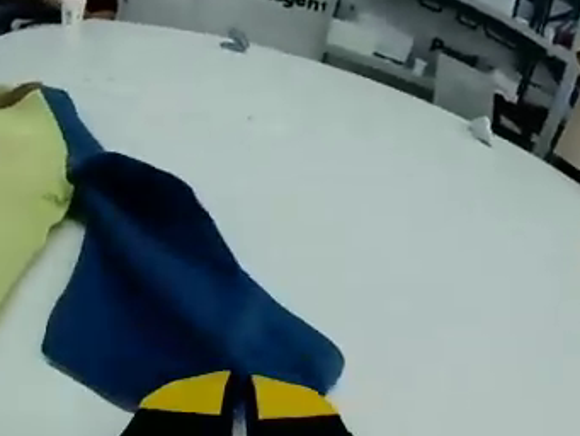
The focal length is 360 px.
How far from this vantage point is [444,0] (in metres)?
1.95

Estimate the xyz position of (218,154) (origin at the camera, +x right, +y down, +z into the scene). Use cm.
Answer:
(-6.4, -5.8, 32.0)

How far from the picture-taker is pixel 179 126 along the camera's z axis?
347mm

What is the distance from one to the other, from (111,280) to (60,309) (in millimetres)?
32

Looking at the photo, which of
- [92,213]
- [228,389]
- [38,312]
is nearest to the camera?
[228,389]

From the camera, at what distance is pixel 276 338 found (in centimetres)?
16.2

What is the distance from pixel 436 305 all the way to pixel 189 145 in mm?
249

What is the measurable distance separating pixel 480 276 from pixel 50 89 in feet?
1.45

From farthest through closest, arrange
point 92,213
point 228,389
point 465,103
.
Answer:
point 465,103 > point 92,213 > point 228,389

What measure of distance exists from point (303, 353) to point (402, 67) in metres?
1.99

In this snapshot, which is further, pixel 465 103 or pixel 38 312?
pixel 465 103

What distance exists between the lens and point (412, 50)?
2260 mm

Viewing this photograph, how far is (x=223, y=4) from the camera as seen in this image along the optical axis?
2258mm

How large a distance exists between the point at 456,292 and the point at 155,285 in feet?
0.71

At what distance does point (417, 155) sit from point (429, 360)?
0.34 metres

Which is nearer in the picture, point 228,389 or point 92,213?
point 228,389

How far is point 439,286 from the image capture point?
9.99 inches

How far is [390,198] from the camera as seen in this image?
0.35 m

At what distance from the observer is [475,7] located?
156.0 centimetres

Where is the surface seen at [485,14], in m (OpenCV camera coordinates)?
(1.208, -1.156, 1.650)

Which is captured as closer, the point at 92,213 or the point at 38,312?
the point at 38,312

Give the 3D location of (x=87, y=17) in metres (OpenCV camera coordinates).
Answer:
(-1.078, -1.128, 1.543)

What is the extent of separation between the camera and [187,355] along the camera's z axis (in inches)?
5.76
